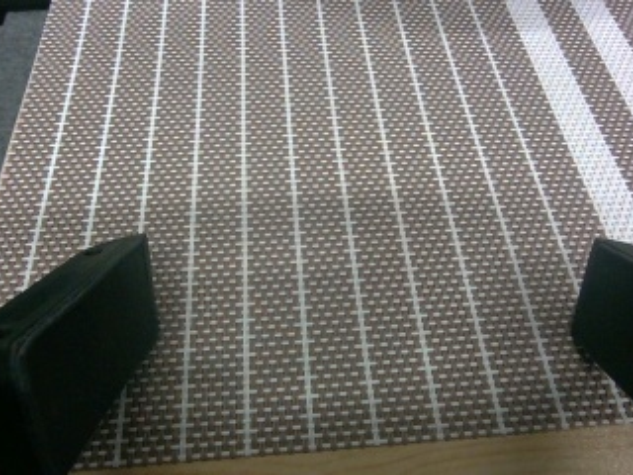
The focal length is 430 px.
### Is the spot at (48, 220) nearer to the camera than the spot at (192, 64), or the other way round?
the spot at (48, 220)

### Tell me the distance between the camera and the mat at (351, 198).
around 4.3 inches

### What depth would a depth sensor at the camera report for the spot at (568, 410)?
around 3.4 inches

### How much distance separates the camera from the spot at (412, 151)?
around 4.6 inches

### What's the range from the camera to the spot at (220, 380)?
around 3.6 inches

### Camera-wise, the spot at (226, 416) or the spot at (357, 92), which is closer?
the spot at (226, 416)

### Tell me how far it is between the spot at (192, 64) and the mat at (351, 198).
around 2.6 inches

